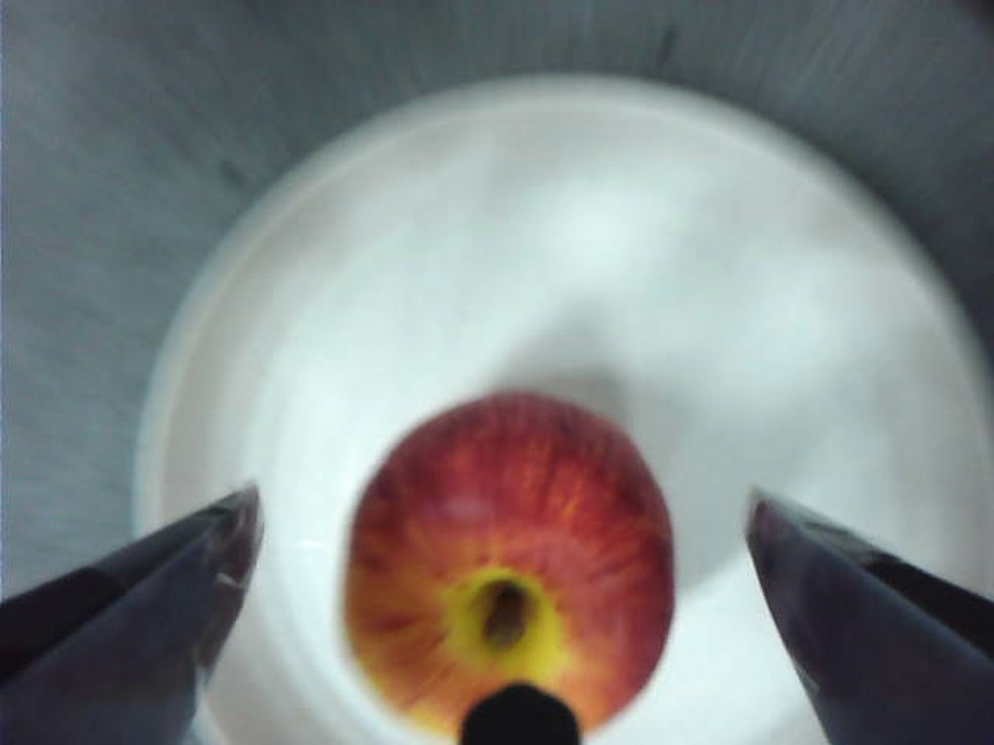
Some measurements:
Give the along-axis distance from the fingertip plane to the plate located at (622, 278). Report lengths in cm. 5.6 cm
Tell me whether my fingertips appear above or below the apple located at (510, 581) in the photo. above
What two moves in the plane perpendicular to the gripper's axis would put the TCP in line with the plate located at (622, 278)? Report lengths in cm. right: 2.8 cm, then up: 3.1 cm
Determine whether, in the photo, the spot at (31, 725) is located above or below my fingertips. below
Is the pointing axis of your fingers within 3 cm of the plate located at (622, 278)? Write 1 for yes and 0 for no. 0
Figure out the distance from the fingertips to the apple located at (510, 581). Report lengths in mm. 15 mm
